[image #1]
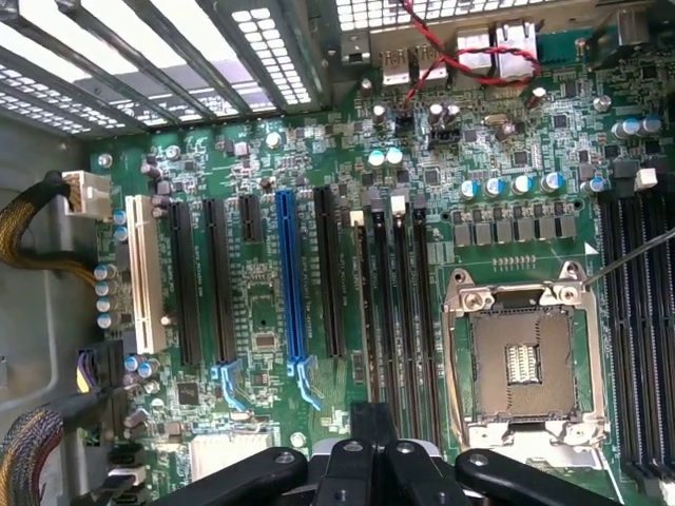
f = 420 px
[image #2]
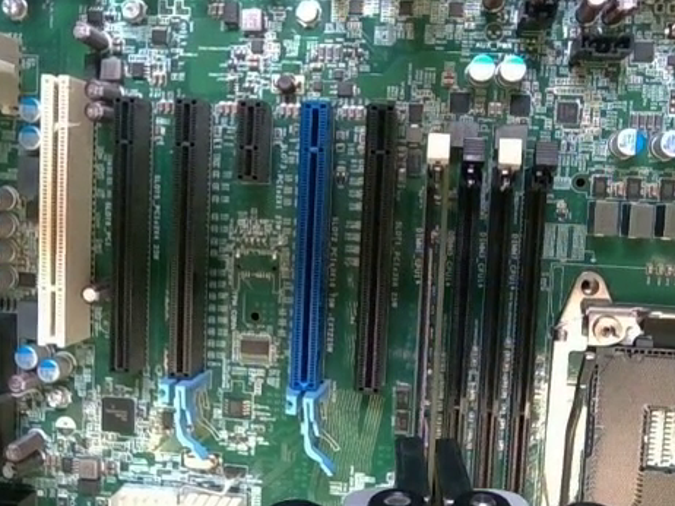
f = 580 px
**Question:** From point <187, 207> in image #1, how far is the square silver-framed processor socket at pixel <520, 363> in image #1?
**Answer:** About 7.8 inches.

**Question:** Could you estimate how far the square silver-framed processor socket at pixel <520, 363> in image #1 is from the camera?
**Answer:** Approximately 8.4 inches.

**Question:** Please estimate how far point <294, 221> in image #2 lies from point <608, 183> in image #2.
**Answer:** ~4.0 inches

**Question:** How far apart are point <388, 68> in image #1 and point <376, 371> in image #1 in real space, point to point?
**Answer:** I get 6.2 inches.

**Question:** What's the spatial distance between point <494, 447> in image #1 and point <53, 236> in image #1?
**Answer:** About 10.2 inches, straight-line.

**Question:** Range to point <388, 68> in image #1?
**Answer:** About 8.1 inches.

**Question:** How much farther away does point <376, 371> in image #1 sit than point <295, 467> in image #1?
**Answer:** Around 4.9 inches, I think.

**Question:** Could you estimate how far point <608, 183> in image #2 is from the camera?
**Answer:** I'd estimate 6.8 inches.

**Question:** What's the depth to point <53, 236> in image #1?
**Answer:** It's 8.7 inches away.

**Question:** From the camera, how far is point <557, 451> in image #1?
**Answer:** The camera is 8.1 inches from point <557, 451> in image #1.

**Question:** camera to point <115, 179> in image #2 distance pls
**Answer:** About 7.5 inches.

